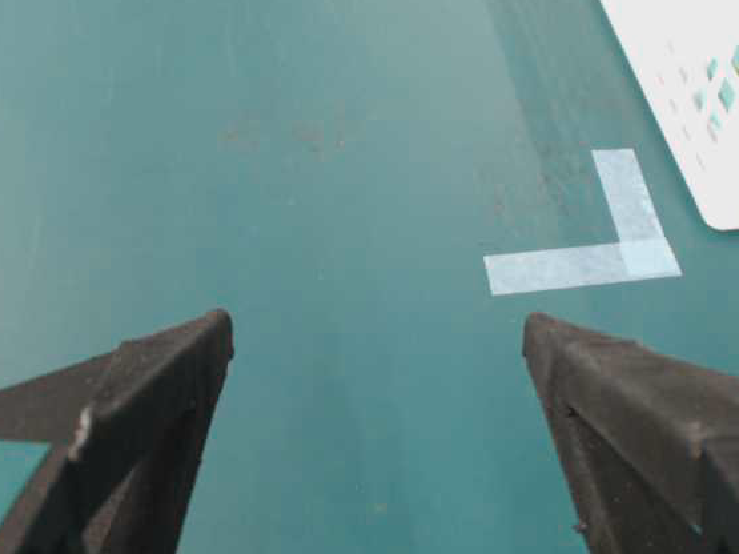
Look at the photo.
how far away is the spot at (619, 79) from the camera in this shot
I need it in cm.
The camera is 38.7 centimeters from the spot at (619, 79).
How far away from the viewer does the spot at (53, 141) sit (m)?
0.349 meters, roughly.
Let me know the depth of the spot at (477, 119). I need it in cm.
36.8 centimeters or so.
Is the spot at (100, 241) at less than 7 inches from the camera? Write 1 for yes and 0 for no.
0
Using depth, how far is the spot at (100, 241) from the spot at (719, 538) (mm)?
Roughly 270 millimeters.
